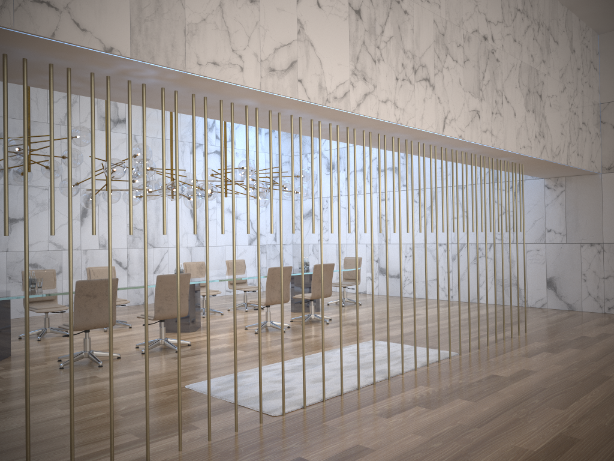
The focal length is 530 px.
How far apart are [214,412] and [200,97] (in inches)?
99.9

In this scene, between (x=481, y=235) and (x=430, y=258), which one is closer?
(x=481, y=235)

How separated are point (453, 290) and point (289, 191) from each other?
4.63 meters

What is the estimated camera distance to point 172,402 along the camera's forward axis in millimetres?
4681

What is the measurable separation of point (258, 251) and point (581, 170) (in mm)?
7077

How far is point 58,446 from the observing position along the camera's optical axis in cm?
371

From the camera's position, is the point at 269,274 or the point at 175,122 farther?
the point at 269,274

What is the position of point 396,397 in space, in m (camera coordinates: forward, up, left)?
(4.72, -1.48, -0.80)

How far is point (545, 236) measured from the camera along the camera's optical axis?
33.5 ft

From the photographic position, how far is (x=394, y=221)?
17.8 ft

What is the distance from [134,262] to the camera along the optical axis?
11.7 m

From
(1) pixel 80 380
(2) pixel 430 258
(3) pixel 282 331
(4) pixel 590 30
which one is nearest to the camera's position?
(3) pixel 282 331

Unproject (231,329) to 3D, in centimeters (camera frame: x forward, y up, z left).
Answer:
(842, -156, 119)

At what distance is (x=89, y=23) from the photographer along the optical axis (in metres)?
2.94

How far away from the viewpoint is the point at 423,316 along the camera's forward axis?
950 cm

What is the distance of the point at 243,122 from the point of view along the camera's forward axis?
4.91 metres

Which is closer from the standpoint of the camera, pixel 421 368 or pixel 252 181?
pixel 421 368

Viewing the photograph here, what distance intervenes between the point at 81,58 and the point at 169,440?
103 inches

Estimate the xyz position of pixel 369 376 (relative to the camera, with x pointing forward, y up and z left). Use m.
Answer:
(5.37, -1.47, -0.63)

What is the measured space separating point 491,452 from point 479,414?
2.53 ft

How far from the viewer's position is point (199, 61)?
3454 millimetres

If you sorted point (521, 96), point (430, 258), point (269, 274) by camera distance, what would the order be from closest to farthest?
point (521, 96) → point (269, 274) → point (430, 258)

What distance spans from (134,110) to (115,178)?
17.2 feet
